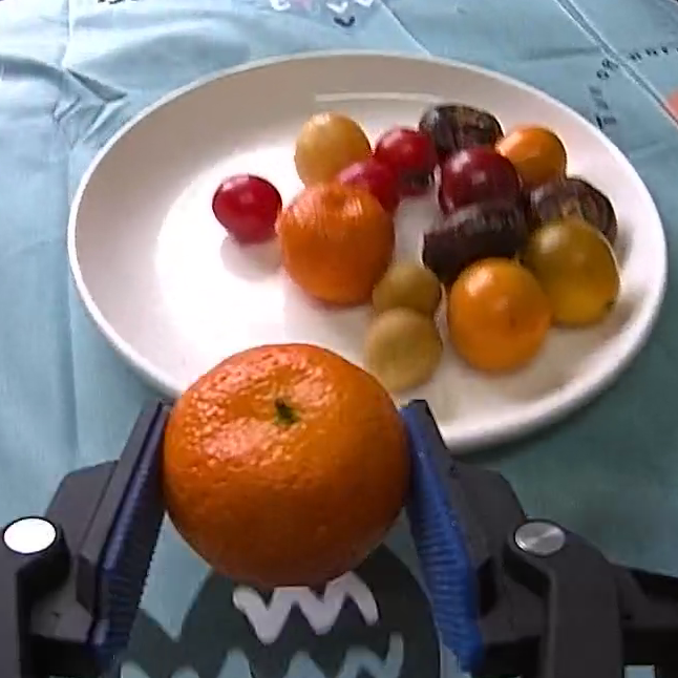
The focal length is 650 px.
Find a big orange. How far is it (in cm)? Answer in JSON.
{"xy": [284, 458], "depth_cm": 9.4}
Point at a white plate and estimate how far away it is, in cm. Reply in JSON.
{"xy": [168, 288], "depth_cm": 26.6}
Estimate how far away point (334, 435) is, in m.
0.097
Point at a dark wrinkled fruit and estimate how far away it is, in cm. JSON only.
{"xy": [471, 235], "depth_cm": 22.9}
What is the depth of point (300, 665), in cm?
15.9
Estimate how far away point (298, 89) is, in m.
0.354
